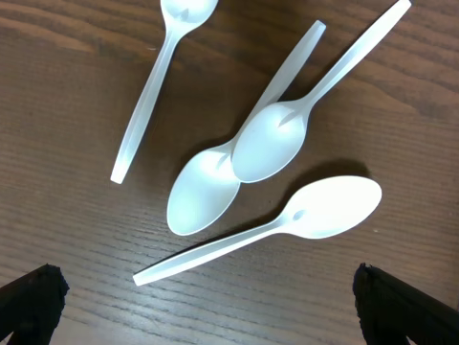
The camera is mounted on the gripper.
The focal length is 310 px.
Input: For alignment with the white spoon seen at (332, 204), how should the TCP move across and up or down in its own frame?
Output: Go 8.0 cm to the right and 3.2 cm down.
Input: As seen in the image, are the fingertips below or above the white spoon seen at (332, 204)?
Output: The fingertips appear below the white spoon seen at (332, 204) in the image.
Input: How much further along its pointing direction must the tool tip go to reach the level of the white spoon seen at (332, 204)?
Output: Around 9.7 cm to go.
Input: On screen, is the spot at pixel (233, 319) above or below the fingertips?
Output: The spot at pixel (233, 319) appears below the fingertips in the image.
